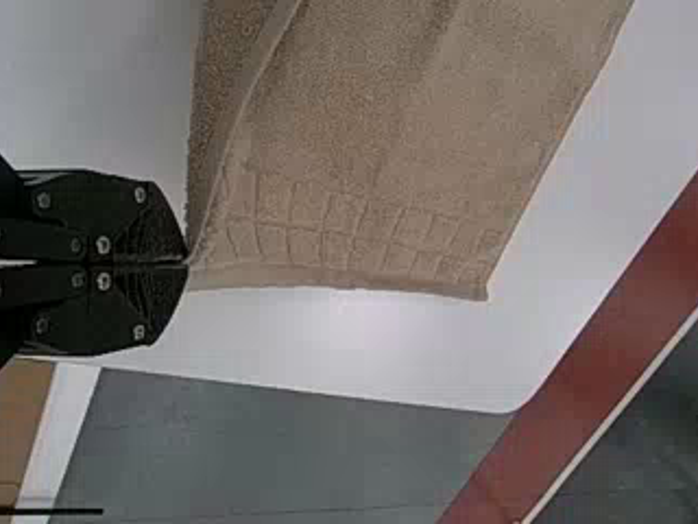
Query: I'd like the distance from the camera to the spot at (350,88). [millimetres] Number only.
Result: 295
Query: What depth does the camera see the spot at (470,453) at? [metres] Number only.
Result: 2.240
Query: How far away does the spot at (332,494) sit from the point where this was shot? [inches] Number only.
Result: 76.2
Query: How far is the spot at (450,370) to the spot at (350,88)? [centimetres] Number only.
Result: 29.9
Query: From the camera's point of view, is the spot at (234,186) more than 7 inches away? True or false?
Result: true
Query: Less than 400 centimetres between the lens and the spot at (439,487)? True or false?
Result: true
